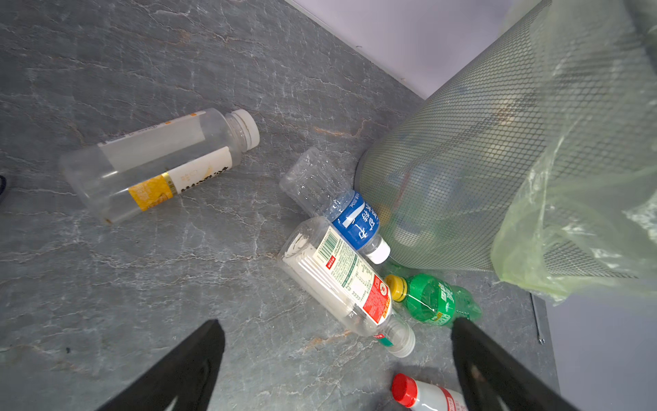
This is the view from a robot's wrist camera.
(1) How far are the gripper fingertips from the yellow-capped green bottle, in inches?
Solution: 10.7 in.
